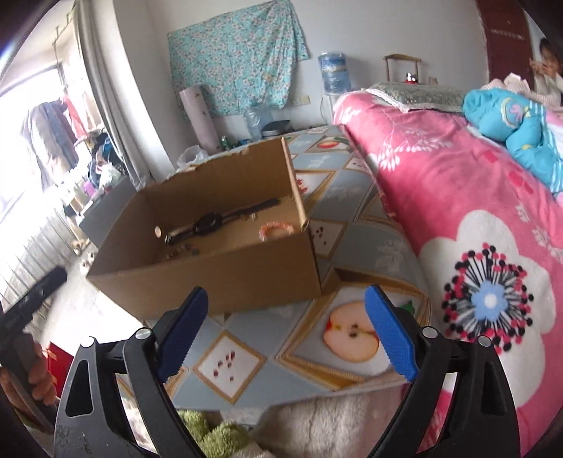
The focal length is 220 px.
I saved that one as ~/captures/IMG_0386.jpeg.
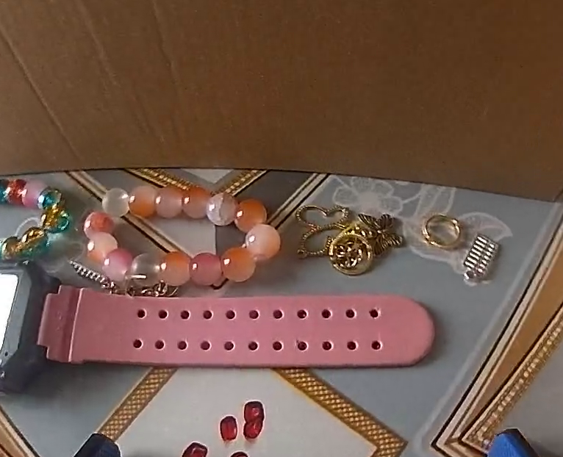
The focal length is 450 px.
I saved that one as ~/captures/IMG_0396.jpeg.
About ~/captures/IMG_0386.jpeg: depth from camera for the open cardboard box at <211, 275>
Close to 18.1 cm.

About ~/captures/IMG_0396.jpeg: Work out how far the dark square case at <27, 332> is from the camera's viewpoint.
Maybe 11.2 cm.

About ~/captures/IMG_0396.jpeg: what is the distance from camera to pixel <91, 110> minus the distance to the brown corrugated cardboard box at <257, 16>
It's 3.1 cm farther away.

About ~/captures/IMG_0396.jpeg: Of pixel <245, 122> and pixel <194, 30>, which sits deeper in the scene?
Farther: pixel <245, 122>

